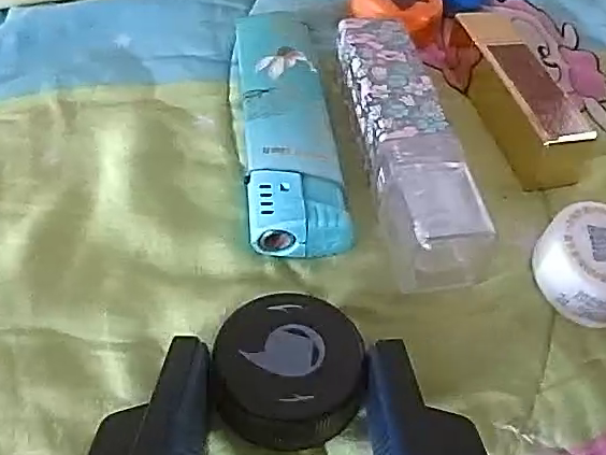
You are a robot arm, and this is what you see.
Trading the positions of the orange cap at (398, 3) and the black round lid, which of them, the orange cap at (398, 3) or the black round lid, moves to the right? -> The black round lid
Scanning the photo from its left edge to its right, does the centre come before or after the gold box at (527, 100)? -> Before
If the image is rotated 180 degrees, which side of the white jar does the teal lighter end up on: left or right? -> Right
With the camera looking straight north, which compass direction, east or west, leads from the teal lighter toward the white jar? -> East
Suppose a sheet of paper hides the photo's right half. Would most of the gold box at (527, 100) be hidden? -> Yes
